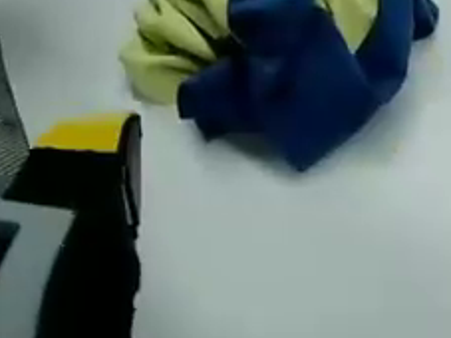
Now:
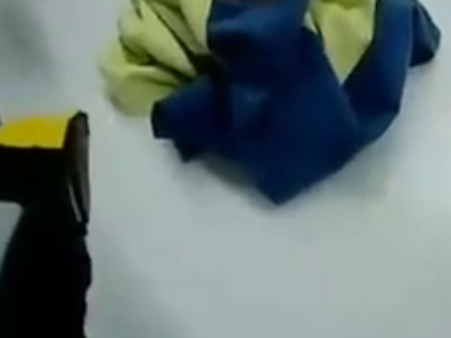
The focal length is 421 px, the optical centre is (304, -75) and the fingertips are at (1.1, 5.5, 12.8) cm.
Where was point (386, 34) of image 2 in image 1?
[389, 11]
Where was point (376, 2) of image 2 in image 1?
out of view
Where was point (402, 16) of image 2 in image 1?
out of view
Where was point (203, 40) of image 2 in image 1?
[224, 23]
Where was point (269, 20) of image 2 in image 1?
out of view
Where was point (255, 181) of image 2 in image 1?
[278, 152]
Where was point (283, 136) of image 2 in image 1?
[302, 104]
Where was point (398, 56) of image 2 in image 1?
[402, 30]
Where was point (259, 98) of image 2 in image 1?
[276, 68]
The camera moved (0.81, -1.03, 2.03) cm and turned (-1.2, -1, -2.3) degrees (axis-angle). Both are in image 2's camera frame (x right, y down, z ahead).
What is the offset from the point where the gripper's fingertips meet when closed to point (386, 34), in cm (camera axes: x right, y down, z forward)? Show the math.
Same point in image 1: (389, 11)
Lens distortion: too large to triangulate
Depth by eye ≈ 19.0 cm
Right of the camera ≈ 3.8 cm
Down from the camera ≈ 5.1 cm
Offset = (right, down, depth) - fingertips = (3.8, 5.1, 19.0) - (1.1, 5.5, 12.8) = (2.7, -0.4, 6.2) cm
Between the fingers? no
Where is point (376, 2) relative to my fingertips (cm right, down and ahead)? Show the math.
Same point in image 1: out of view, so can't triangulate
Depth by eye ≈ 20.6 cm
Right of the camera ≈ 3.6 cm
Down from the camera ≈ 3.9 cm
Offset = (right, down, depth) - fingertips = (3.6, 3.9, 20.6) - (1.1, 5.5, 12.8) = (2.5, -1.6, 7.8) cm
Between the fingers? no
